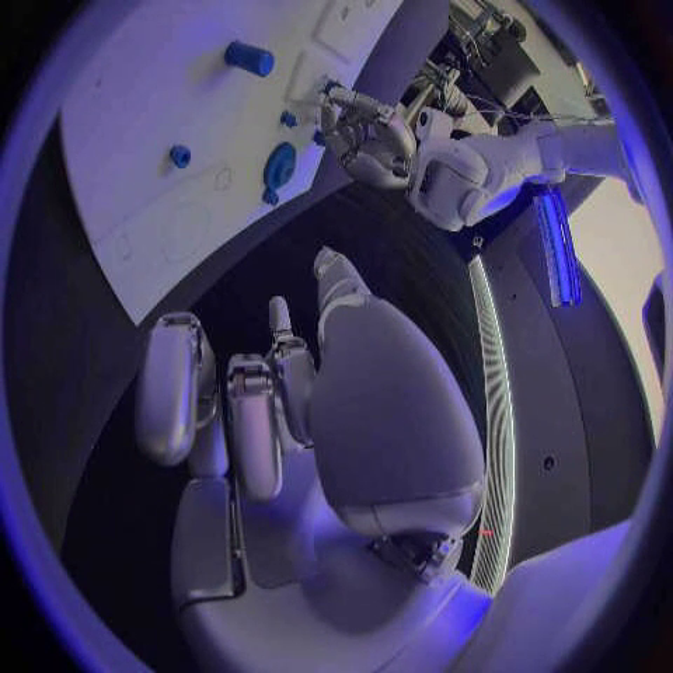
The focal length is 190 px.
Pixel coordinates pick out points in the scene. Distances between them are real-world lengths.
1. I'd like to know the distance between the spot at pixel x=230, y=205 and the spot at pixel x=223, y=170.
It's about 51 millimetres.
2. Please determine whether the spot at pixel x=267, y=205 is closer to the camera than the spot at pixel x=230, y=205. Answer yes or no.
No
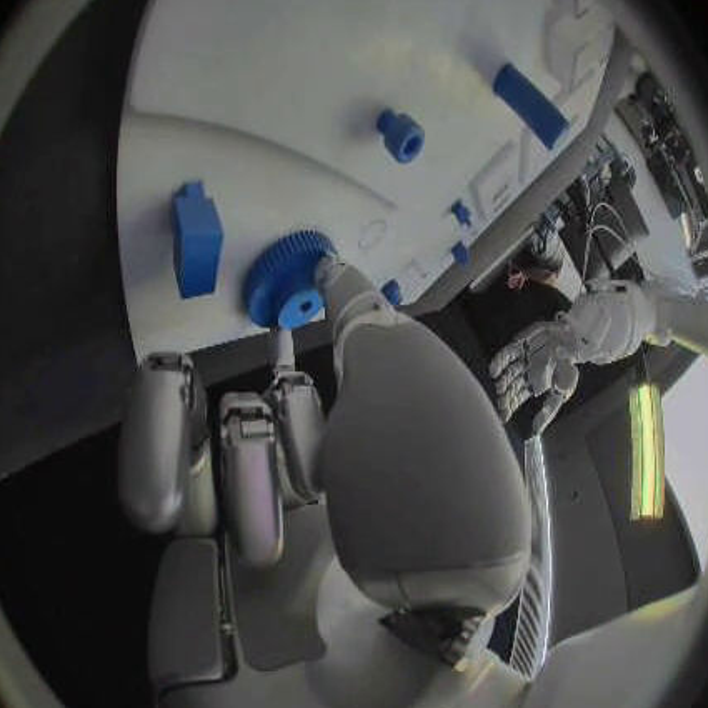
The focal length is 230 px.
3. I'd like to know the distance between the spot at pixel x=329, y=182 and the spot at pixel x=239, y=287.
It's about 66 millimetres.
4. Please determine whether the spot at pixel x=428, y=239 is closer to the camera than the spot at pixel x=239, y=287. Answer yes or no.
No
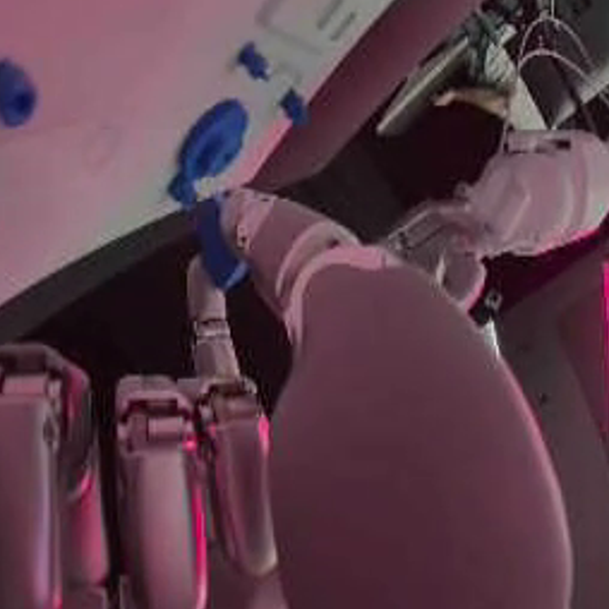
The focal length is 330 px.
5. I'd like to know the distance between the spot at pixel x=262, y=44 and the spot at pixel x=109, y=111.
It's about 107 millimetres.
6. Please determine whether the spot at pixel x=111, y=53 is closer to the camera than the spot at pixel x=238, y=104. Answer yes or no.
Yes
